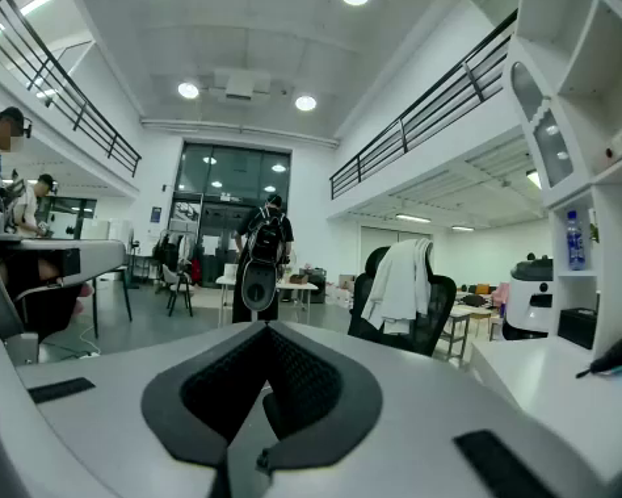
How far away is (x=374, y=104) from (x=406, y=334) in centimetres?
510.2

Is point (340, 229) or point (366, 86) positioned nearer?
point (366, 86)

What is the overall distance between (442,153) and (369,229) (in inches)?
147.35

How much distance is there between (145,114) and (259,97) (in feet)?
11.667

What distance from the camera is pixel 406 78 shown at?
307.2cm

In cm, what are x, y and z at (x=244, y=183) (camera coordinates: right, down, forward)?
(-190.4, -191.1, 534.3)

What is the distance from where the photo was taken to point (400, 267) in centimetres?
91.1

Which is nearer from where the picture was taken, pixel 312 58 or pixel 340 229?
pixel 312 58

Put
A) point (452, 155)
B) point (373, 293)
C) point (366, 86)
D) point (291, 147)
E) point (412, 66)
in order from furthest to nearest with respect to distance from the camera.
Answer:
point (291, 147), point (366, 86), point (412, 66), point (452, 155), point (373, 293)

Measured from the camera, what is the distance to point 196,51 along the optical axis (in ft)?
8.316

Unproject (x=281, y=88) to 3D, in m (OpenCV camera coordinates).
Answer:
(-0.587, -3.981, 3.987)

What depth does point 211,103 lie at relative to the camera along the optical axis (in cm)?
401.7

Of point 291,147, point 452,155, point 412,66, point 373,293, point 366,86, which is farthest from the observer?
point 291,147

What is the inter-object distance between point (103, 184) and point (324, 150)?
20.595ft

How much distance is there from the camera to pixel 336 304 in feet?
17.173

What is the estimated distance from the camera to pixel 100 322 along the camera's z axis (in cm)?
161.9

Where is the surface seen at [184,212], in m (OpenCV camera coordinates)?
(-3.507, -0.976, 4.744)

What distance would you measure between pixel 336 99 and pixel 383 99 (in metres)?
1.292

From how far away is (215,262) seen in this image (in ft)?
16.726

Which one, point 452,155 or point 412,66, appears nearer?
point 452,155

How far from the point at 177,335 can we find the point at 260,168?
496.7 cm

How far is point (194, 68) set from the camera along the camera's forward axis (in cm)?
293.9

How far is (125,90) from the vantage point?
8.182ft
